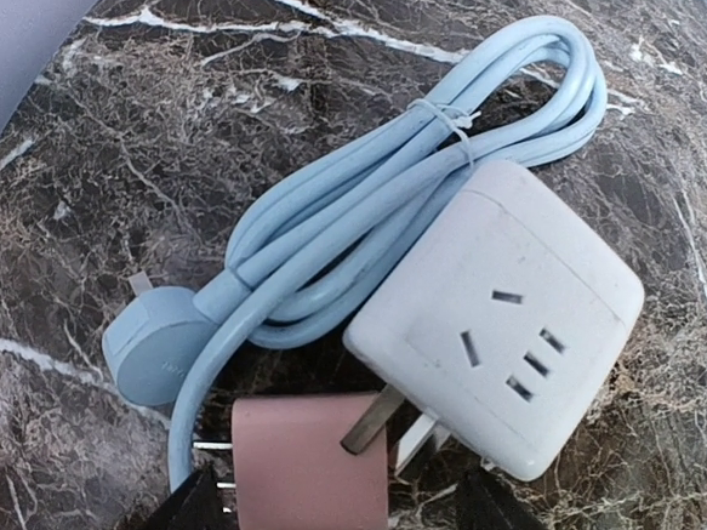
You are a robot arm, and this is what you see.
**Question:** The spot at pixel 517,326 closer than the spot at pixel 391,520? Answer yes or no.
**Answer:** Yes

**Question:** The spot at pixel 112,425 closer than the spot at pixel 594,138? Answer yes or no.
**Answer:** Yes

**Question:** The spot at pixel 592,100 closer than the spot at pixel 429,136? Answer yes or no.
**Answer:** No

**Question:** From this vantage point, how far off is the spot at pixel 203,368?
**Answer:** 104mm

